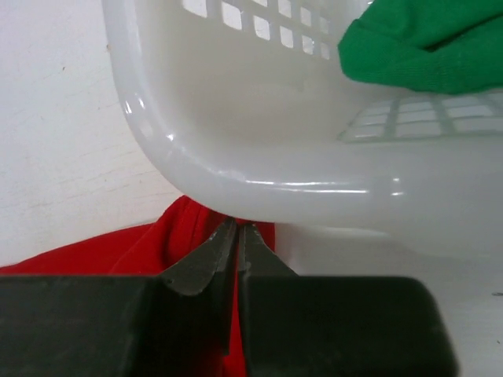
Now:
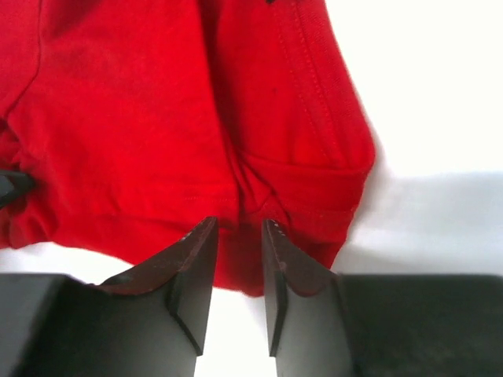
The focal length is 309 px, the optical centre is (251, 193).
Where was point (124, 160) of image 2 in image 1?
out of view
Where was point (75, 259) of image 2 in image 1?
out of view
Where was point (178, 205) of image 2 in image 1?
out of view
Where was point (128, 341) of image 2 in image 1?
on the gripper
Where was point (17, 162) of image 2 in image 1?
out of view
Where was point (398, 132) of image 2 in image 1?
out of view
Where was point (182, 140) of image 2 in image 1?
out of view
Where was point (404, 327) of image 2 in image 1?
on the gripper
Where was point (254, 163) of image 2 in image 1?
out of view
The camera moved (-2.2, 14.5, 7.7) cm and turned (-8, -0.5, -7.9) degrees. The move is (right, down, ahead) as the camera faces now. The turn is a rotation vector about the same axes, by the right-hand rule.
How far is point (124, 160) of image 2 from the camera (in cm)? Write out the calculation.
In image 1: out of view, so can't triangulate
Depth by eye ≈ 18.3 cm
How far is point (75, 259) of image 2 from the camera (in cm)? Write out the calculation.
In image 1: out of view, so can't triangulate
Depth by eye ≈ 25.7 cm
